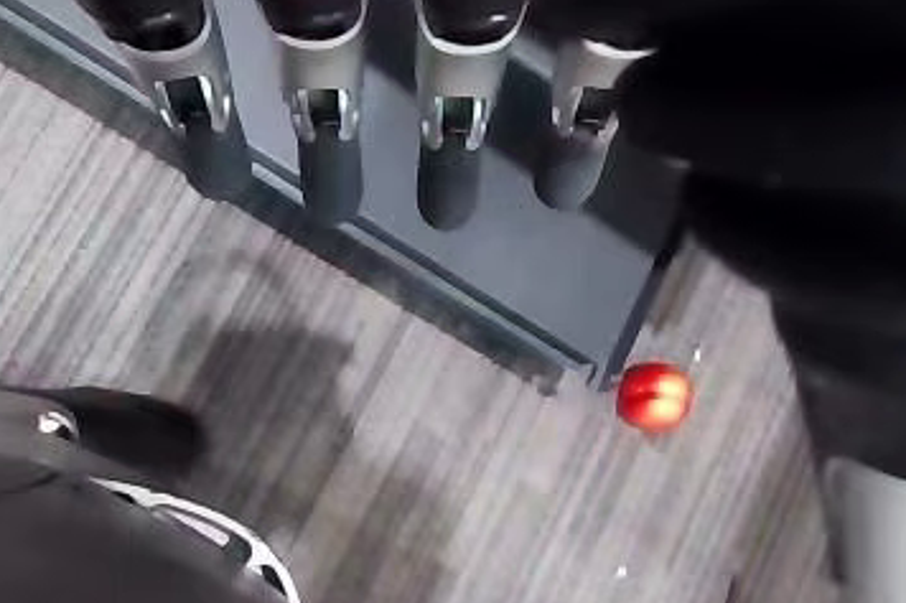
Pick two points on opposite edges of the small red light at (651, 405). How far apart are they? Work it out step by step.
Actual span ~ 5.7 cm
Edge pixels: (644, 428), (665, 365)
Span in pixels = sqrt((665 - 644)**2 + (428 - 365)**2) = 66 px
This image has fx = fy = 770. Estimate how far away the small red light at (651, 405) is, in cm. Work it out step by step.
Distance from the camera = focal length * actual span / span in pixels = 770 * 5.7 / 66 = 66.5 cm
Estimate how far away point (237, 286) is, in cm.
59.9
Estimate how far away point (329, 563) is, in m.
0.621
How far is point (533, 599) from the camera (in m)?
0.676
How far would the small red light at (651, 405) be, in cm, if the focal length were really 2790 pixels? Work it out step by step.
Distance from the camera = focal length * actual span / span in pixels = 2790 * 5.7 / 66 = 241.0 cm
